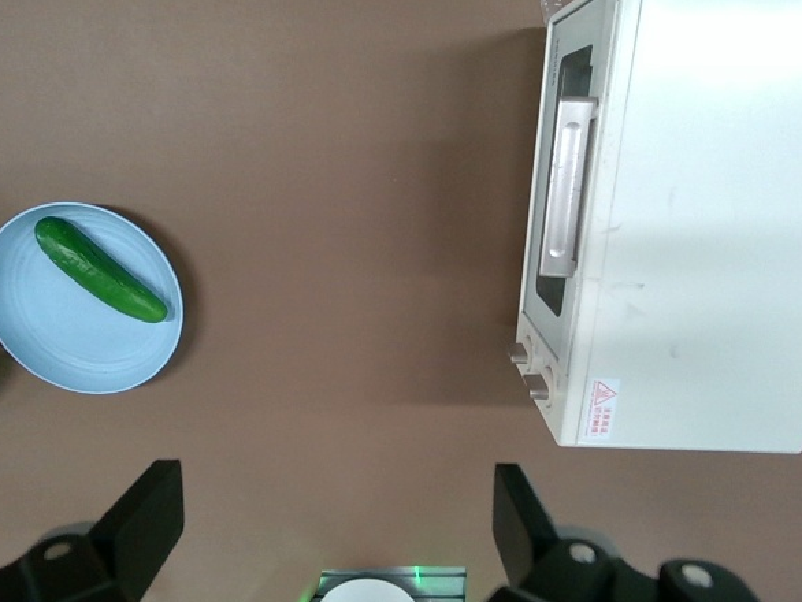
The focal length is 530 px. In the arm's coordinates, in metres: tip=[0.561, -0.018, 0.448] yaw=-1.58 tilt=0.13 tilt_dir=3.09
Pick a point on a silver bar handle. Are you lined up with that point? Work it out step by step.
Silver bar handle: at (576, 111)
Where the gripper would land: (375, 226)
Offset right in the image ≈ 0.150 m
Offset up in the image ≈ 0.109 m
Image right, in the arm's axes = (cos(yaw), sin(yaw)) = (cos(-1.58), sin(-1.58)) = (-0.009, -1.000)
Image up, in the arm's axes = (-sin(yaw), cos(yaw)) = (1.000, -0.009)
Move = offset right * image right + offset up * image up = 0.150 * (-0.009, -1.000) + 0.109 * (1.000, -0.009) = (0.108, -0.151) m
Goal = tip + move = (0.561, -0.018) + (0.108, -0.151) = (0.669, -0.169) m
Distance to move = sqrt(0.108^2 + (-0.151)^2) = 0.186 m
Lined up (within 0.02 m)? 0.186 >= 0.02, so no
